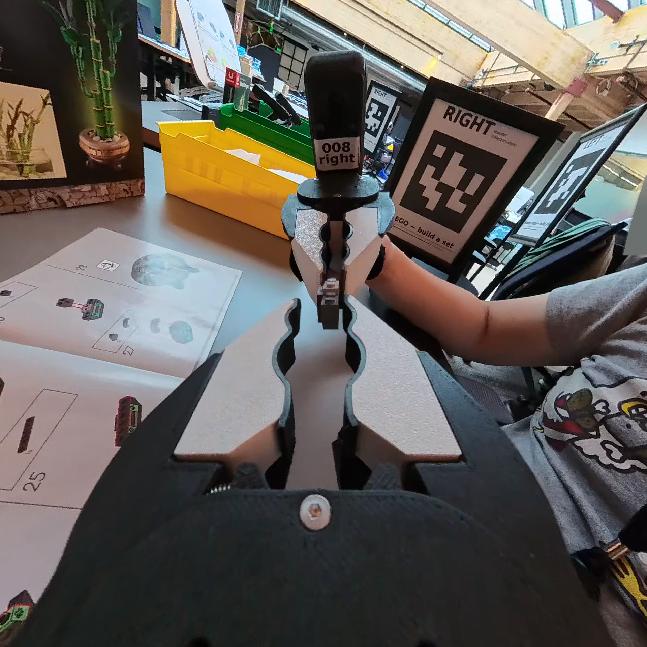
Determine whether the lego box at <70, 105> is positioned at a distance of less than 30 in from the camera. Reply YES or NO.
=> YES
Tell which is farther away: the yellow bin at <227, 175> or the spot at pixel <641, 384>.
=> The yellow bin at <227, 175>
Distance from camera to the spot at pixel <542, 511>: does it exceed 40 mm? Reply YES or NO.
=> YES
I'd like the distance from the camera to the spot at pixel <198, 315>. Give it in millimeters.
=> 285 mm
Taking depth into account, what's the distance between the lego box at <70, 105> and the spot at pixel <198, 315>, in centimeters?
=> 27.5 cm
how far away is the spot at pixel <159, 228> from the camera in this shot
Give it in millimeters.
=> 384 mm
